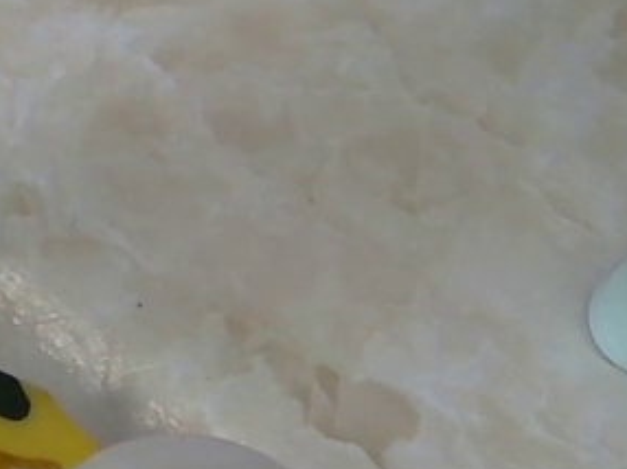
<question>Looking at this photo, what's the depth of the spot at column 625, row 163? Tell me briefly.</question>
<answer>The estimated depth of the spot at column 625, row 163 from the camera is 32.8 cm.</answer>
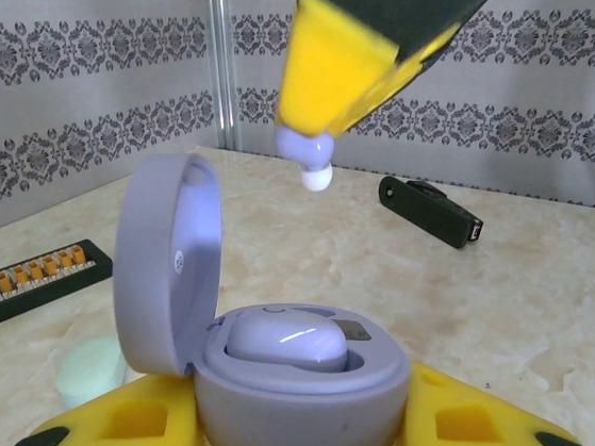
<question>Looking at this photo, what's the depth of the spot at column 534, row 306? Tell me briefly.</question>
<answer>The estimated depth of the spot at column 534, row 306 from the camera is 37.7 cm.</answer>
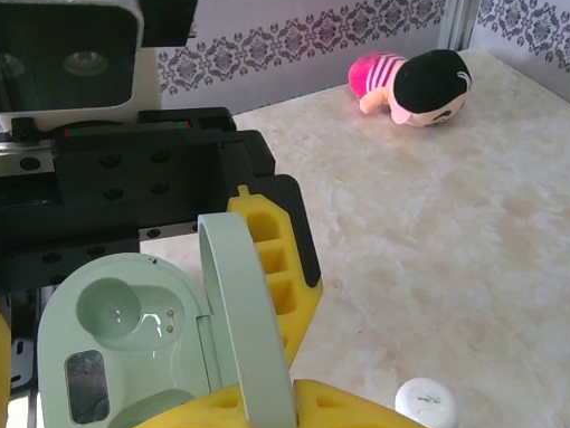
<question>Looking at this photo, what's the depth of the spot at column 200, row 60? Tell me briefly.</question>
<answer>The estimated depth of the spot at column 200, row 60 from the camera is 69.9 cm.</answer>
